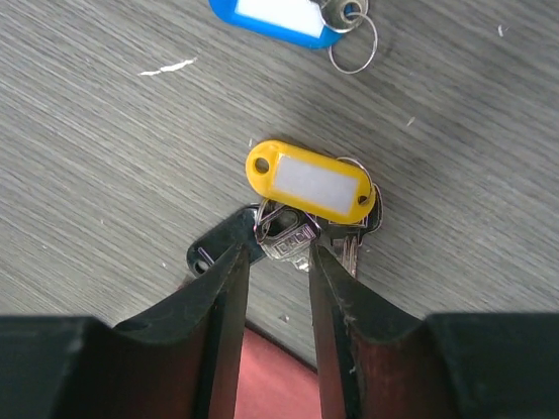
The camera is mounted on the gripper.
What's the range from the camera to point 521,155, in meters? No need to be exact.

0.13 meters

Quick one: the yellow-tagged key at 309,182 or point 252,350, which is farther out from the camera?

point 252,350

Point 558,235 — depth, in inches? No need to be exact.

5 inches

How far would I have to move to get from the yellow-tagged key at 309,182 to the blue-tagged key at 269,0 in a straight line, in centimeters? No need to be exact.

6 centimeters

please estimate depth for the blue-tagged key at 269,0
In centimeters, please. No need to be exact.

13 centimeters

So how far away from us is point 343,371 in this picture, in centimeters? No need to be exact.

6 centimeters

